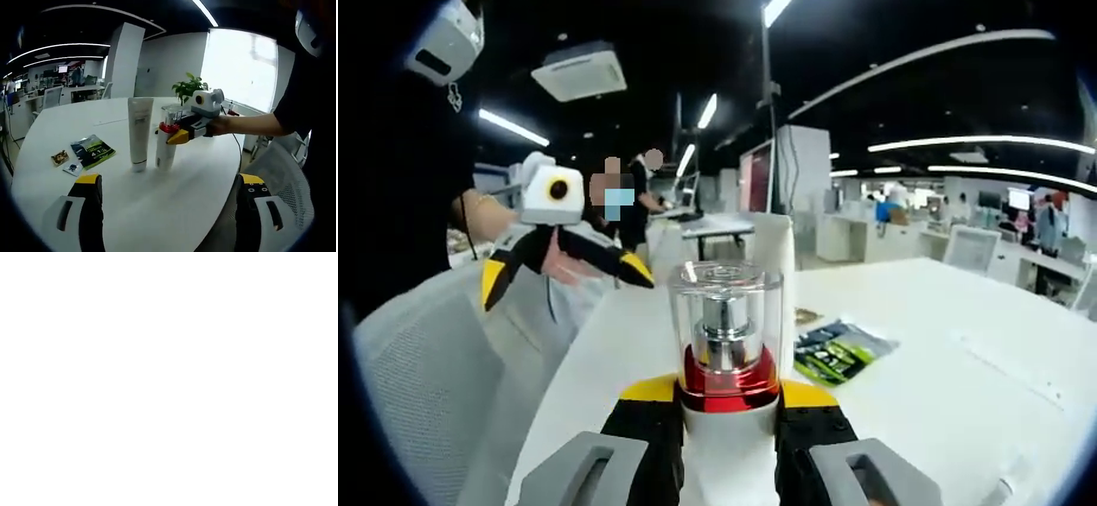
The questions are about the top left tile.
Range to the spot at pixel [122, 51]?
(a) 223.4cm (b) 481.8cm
a
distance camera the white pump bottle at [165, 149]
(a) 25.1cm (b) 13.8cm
a
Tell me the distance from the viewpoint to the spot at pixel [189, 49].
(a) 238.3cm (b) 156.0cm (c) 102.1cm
a
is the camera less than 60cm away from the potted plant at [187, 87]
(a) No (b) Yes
a
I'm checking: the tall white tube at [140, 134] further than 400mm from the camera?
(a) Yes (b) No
b
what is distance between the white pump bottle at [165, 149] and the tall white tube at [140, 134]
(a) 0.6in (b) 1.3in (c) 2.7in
c
